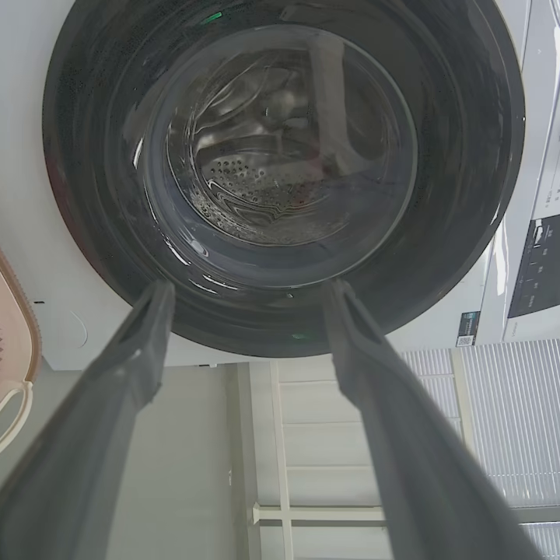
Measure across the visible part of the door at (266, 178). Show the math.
Actual size ≈ 50.4 cm
Edge pixels: (50, 178), (515, 178)
Size in pixels = 515 − 50 = 465 px
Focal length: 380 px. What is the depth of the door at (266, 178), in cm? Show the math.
Depth = focal length × actual size ÷ size in pixels = 380 × 50.4 ÷ 465 = 41.2 cm
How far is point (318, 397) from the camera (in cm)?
193.2
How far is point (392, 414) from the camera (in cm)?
6.1
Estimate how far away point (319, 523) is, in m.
1.652
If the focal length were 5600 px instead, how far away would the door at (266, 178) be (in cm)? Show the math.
Depth = focal length × actual size ÷ size in pixels = 5600 × 50.4 ÷ 465 = 607.0 cm
